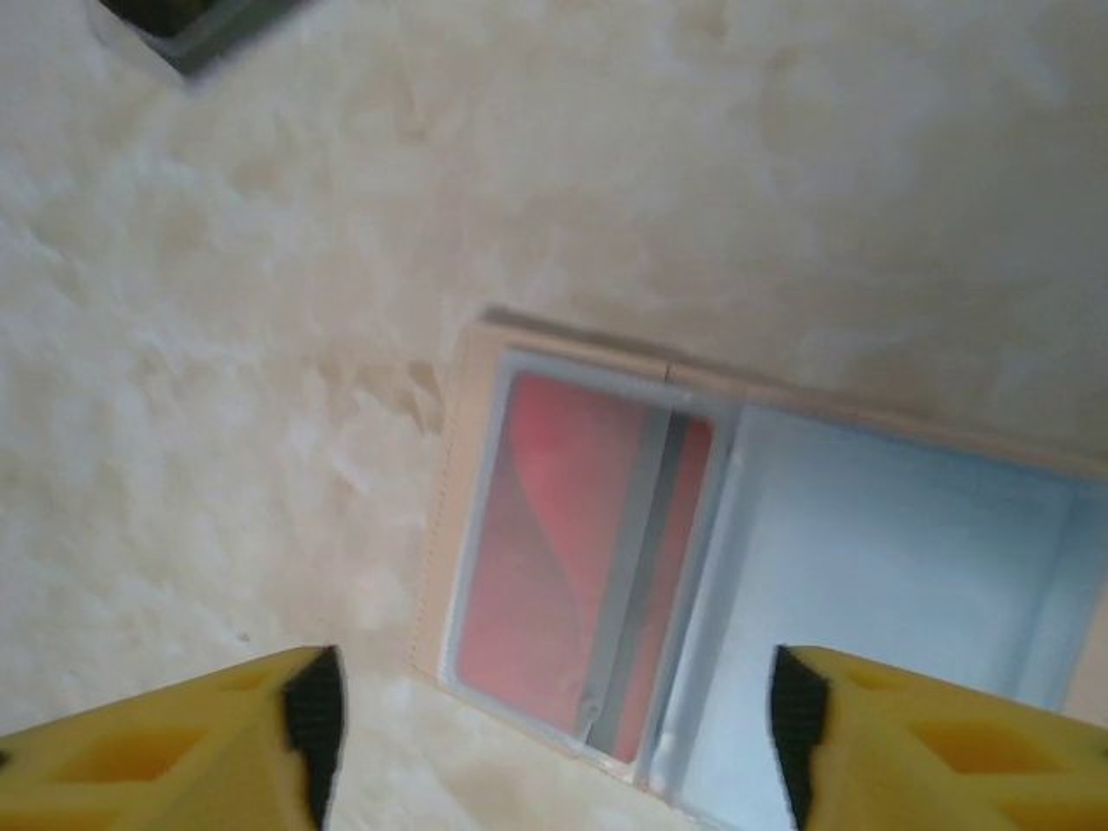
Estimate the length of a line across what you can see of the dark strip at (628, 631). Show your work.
Real size ≈ 8.7 cm
Opposite edges: (599, 749), (682, 416)
Size in pixels = √((682 − 599)² + (749 − 416)²) = 343 px
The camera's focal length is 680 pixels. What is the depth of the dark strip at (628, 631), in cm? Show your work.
Distance = focal length × real size / size in pixels = 680 × 8.7 / 343 = 17.2 cm
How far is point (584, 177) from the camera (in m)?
0.173
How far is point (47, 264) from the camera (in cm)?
29.0
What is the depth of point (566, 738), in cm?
17.6
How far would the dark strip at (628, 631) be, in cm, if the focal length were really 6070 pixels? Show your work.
Distance = focal length × real size / size in pixels = 6070 × 8.7 / 343 = 154.0 cm
